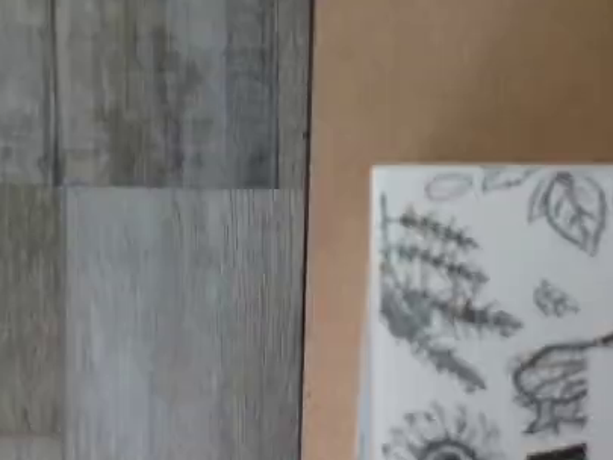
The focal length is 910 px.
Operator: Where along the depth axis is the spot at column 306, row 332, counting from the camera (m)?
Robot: about 0.29 metres
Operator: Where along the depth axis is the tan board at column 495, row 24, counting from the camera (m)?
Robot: about 0.28 metres
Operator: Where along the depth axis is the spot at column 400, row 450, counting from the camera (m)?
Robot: about 0.10 metres
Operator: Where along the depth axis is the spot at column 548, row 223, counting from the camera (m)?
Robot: about 0.10 metres
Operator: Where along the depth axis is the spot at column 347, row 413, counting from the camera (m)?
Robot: about 0.28 metres
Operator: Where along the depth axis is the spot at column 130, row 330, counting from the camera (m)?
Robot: about 0.36 metres
